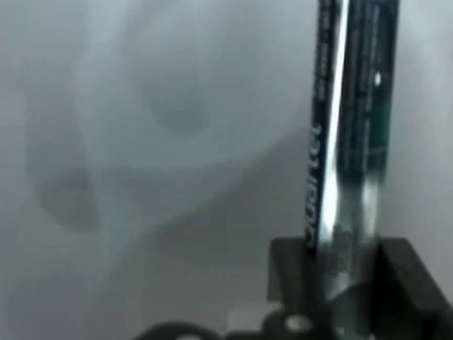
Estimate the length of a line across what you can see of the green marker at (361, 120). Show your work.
Real span ≈ 1.5 cm
Edges: (311, 117), (390, 123)
Span in pixels = sqrt((390 - 311)^2 + (123 - 117)^2) = 79 px
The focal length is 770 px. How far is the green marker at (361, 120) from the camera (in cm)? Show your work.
Distance = focal length * real span / span in pixels = 770 * 1.5 / 79 = 14.6 cm
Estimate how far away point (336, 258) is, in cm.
15.4
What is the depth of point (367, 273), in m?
0.157
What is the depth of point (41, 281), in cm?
20.9
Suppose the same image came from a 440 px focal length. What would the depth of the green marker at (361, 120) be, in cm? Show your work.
Distance = focal length * real span / span in pixels = 440 * 1.5 / 79 = 8.4 cm
